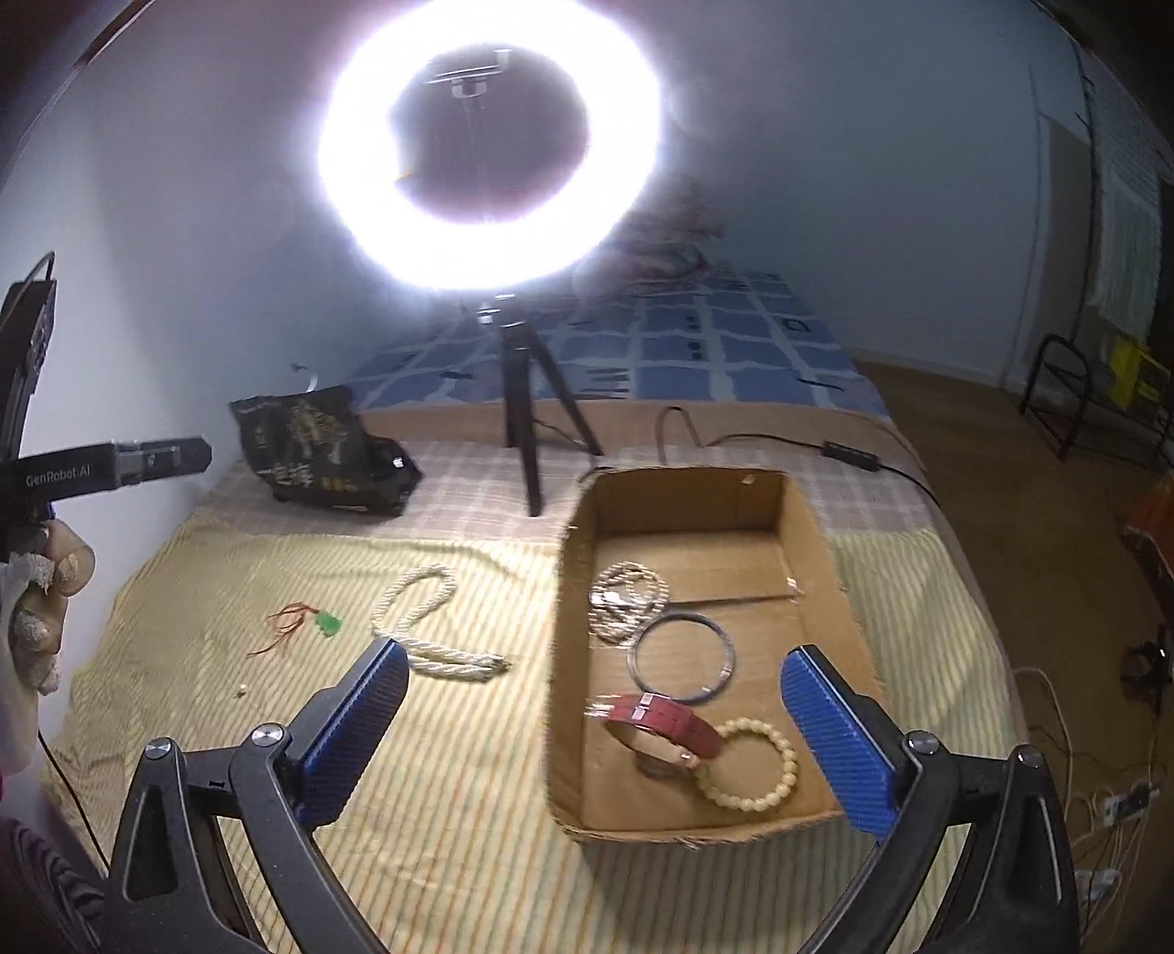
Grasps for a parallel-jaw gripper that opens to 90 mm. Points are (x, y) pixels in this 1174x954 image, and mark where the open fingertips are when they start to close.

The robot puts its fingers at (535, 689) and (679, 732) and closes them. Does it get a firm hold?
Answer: No

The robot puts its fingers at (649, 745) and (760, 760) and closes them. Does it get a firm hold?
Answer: No

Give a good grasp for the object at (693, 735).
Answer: [[647, 688], [725, 779]]

